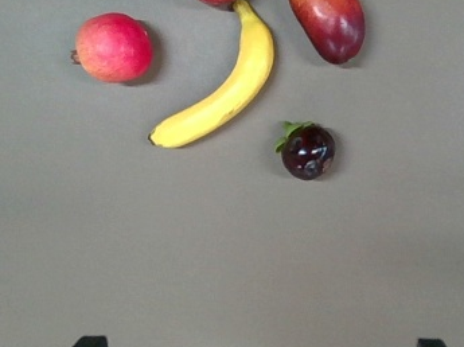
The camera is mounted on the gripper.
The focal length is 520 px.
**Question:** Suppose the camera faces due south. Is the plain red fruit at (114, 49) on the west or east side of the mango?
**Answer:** east

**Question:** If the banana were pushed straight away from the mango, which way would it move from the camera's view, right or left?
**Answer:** left

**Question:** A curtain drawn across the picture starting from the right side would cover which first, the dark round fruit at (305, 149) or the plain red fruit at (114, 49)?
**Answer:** the dark round fruit

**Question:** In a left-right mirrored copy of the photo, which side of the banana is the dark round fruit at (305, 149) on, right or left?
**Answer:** left

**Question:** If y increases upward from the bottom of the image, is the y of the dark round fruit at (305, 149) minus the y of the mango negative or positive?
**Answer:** negative

